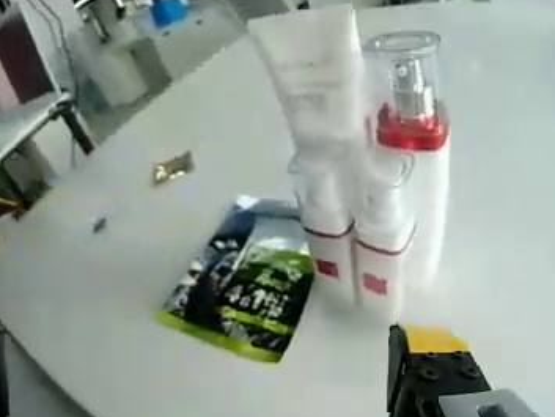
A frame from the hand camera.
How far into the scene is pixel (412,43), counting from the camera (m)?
0.136
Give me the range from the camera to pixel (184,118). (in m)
0.611
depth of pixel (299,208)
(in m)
0.187
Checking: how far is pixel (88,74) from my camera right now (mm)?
3280
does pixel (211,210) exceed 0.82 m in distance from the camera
no
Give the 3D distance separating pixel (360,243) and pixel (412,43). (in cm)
10.3
